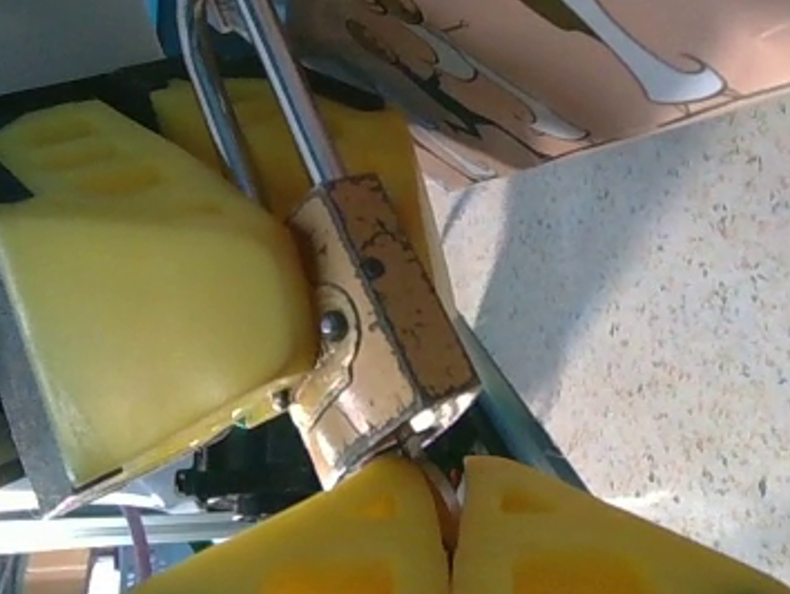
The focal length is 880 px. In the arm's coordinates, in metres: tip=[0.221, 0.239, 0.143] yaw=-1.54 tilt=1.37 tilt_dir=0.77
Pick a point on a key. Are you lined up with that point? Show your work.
Key: pixel (438, 476)
Going straight down, the gripper lands: right of the picture
Error right in the picture: about 0.010 m (measured parallel to the ground, though from here the point appears left of the landing spot)
Error up in the picture: about 0.003 m
Picture right, in the arm's axes = (cos(yaw), sin(yaw)) = (cos(-1.54), sin(-1.54)) = (0.031, -1.000)
Picture up, in the arm's axes = (-sin(yaw), cos(yaw)) = (1.000, 0.031)
Move = error right * picture right + error up * picture up = 0.010 * (0.031, -1.000) + 0.003 * (1.000, 0.031) = (0.003, -0.010) m
Target = tip + move = (0.221, 0.239) + (0.003, -0.010) = (0.224, 0.229) m
Length of the move = sqrt(0.003^2 + (-0.010)^2) = 0.010 m
Lined up (within 0.02 m)? 0.010 < 0.02, so yes
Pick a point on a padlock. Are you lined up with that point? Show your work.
Padlock: pixel (384, 304)
Going straight down, the gripper lands: right of the picture
Error right in the picture: about 0.013 m (measured parallel to the ground, though from here the point appears left of the landing spot)
Error up in the picture: about 0.019 m
Picture right, in the arm's axes = (cos(yaw), sin(yaw)) = (cos(-1.54), sin(-1.54)) = (0.031, -1.000)
Picture up, in the arm's axes = (-sin(yaw), cos(yaw)) = (1.000, 0.031)
Move = error right * picture right + error up * picture up = 0.013 * (0.031, -1.000) + 0.019 * (1.000, 0.031) = (0.019, -0.012) m
Target = tip + move = (0.221, 0.239) + (0.019, -0.012) = (0.240, 0.227) m
Length of the move = sqrt(0.019^2 + (-0.012)^2) = 0.022 m
Lined up (within 0.02 m)? 0.022 >= 0.02, so no
